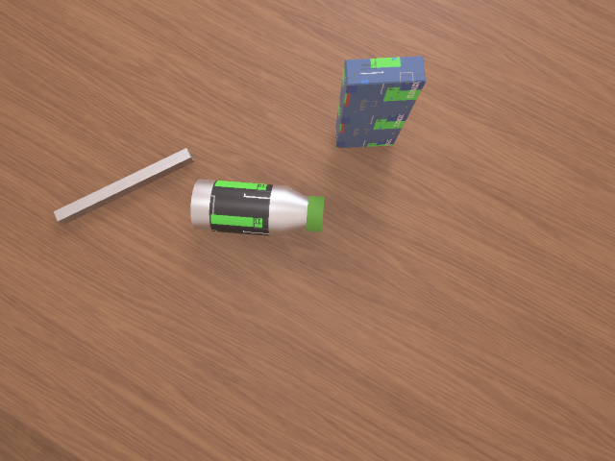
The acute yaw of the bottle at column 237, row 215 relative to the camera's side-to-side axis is 5°.
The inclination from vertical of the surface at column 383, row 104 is 0°.
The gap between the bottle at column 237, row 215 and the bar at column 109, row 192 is 0.028 m.
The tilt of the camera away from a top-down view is 10°.
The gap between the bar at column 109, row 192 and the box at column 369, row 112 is 0.131 m.
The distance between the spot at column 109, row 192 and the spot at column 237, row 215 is 0.125 m.
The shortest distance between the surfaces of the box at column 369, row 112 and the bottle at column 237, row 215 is 0.053 m.
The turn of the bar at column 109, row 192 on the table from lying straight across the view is 27°.
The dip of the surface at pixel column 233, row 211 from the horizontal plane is 21°.
